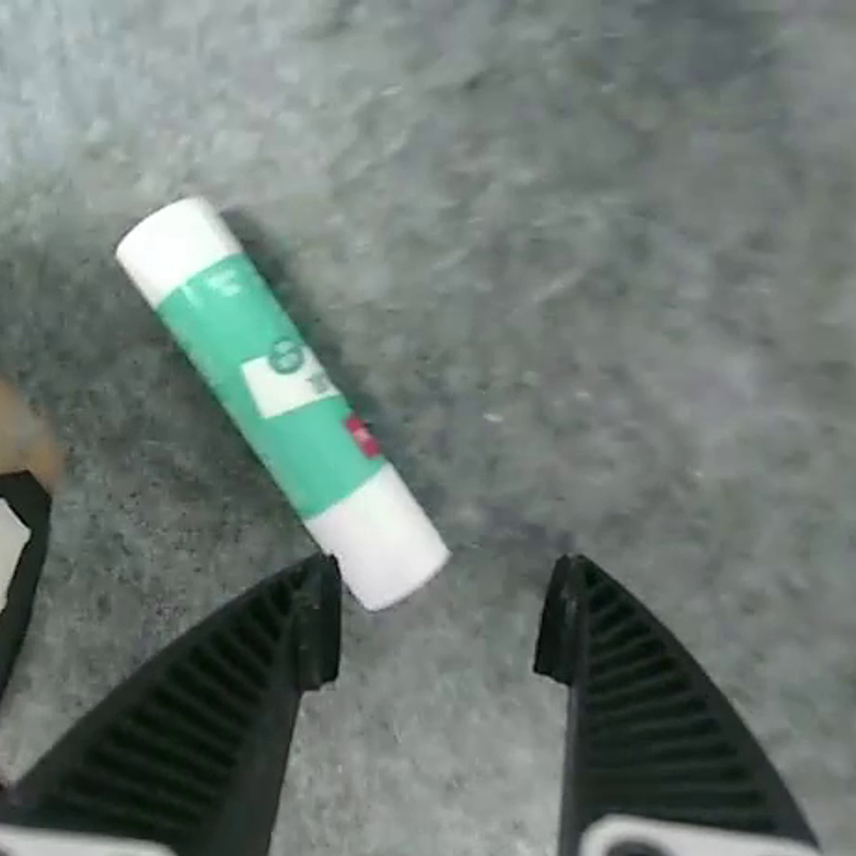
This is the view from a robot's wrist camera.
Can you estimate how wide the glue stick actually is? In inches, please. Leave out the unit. 0.7
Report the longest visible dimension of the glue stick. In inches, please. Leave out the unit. 3.3
